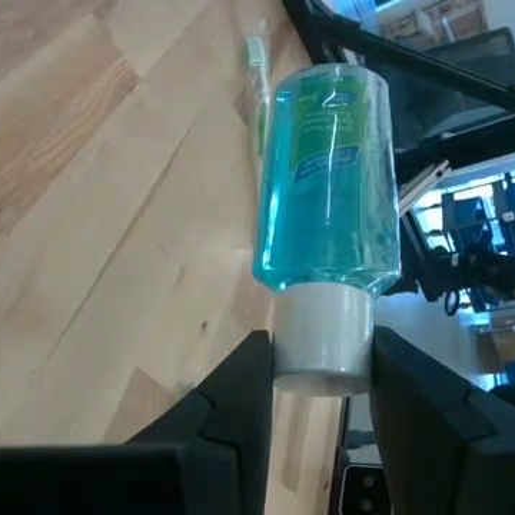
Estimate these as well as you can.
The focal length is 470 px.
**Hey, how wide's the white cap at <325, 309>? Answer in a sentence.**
For the white cap at <325, 309>, the width is 21 millimeters.

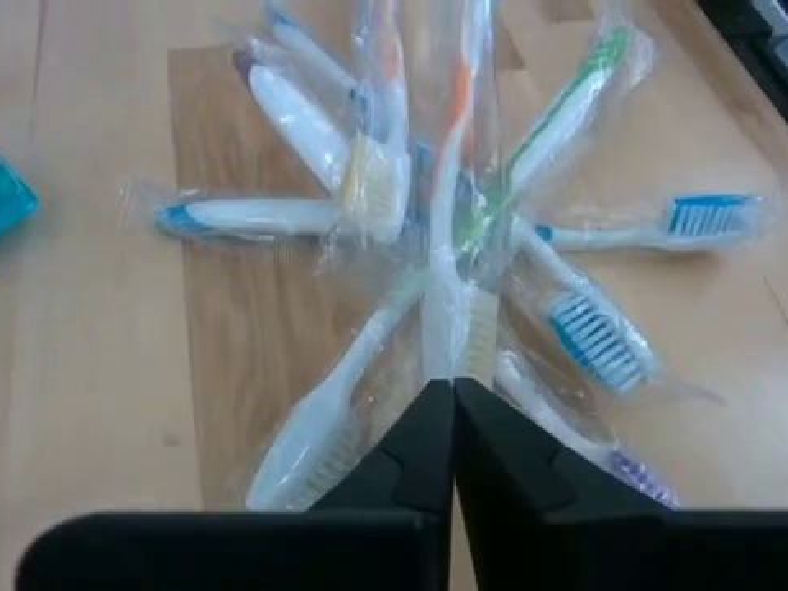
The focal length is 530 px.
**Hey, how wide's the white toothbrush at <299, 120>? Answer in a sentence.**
For the white toothbrush at <299, 120>, the width is 13 millimeters.

